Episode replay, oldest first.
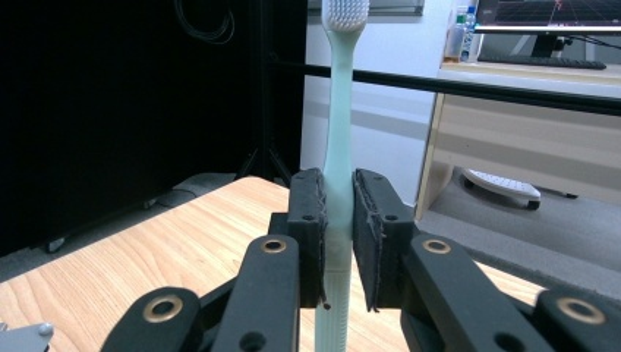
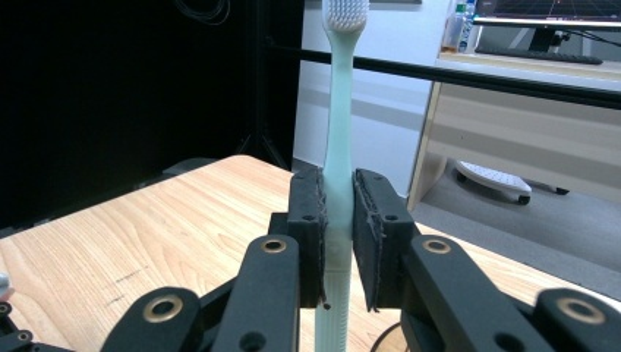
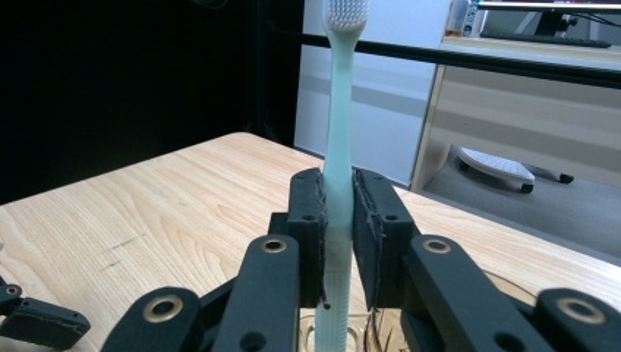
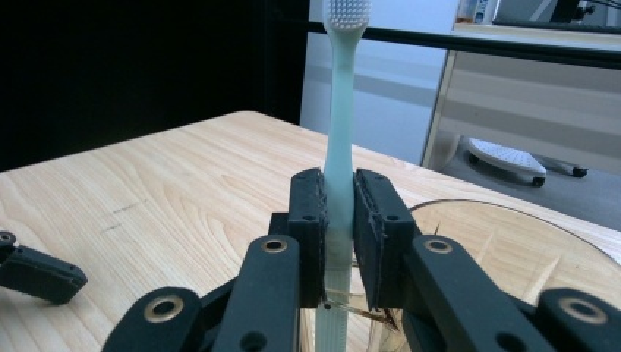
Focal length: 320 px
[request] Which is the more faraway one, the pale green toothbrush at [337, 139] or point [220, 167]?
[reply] Point [220, 167].
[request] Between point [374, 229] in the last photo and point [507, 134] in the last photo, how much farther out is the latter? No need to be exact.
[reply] 4 ft.
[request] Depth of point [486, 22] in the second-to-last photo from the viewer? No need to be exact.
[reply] 5 ft.
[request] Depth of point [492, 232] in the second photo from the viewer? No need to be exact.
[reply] 5 ft.
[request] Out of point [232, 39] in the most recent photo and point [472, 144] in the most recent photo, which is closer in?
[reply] Point [232, 39] in the most recent photo.
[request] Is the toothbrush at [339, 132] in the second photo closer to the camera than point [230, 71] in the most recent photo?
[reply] Yes.
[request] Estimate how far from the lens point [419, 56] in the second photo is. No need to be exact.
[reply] 4 ft.
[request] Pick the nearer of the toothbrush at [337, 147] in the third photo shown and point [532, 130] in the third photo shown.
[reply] The toothbrush at [337, 147] in the third photo shown.
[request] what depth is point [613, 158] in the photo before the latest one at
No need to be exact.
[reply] 4 ft.
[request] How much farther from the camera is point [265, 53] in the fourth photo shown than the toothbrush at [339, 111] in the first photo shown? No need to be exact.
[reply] 4 ft.
